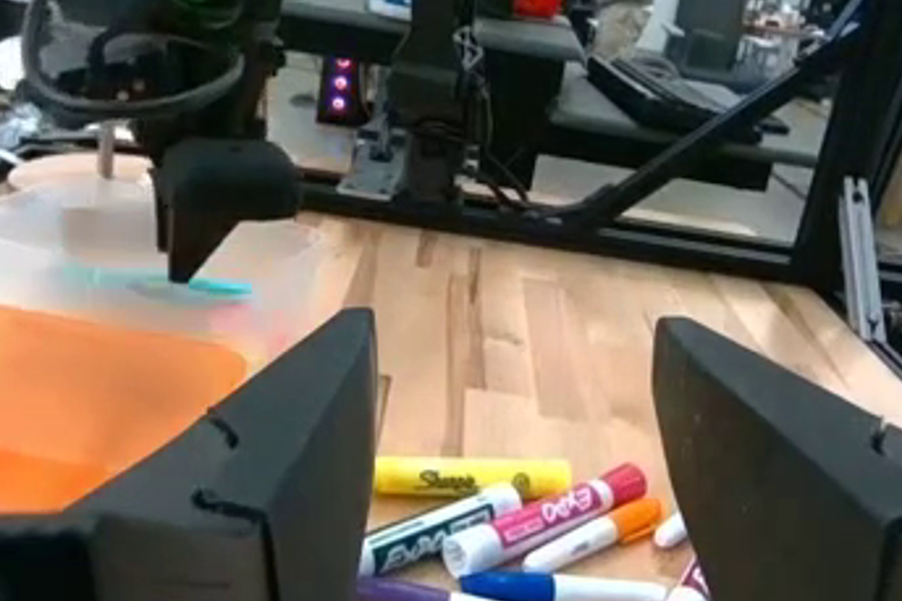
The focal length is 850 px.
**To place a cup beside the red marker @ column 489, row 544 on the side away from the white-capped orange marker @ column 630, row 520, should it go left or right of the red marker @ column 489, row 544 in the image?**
Left.

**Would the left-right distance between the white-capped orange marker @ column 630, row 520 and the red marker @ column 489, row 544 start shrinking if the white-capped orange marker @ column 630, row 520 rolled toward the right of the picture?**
No.

